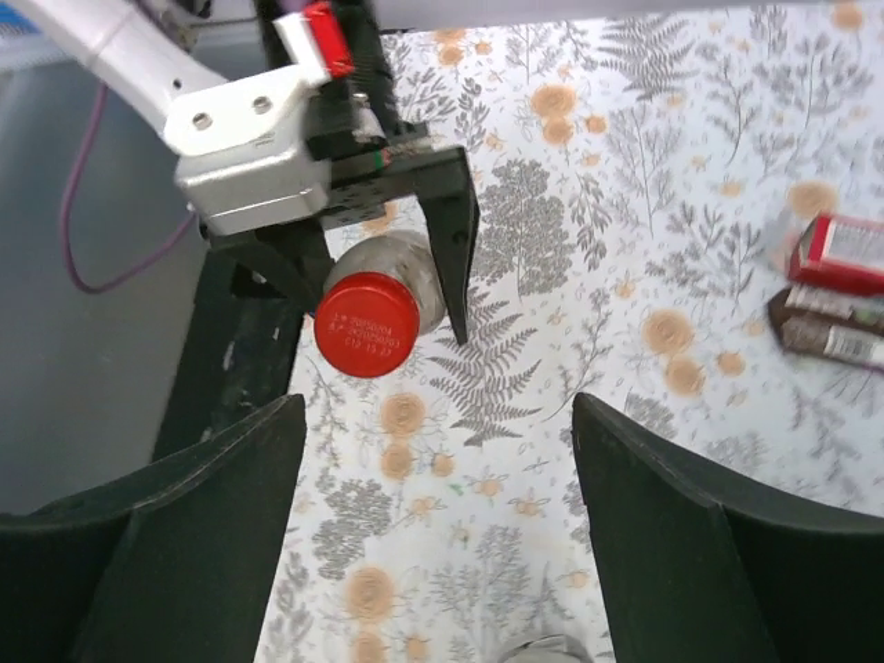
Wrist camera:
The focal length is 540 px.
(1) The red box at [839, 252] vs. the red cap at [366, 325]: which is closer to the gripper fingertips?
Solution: the red cap
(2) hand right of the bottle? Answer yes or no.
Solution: yes
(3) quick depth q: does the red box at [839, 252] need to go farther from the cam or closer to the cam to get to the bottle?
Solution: closer
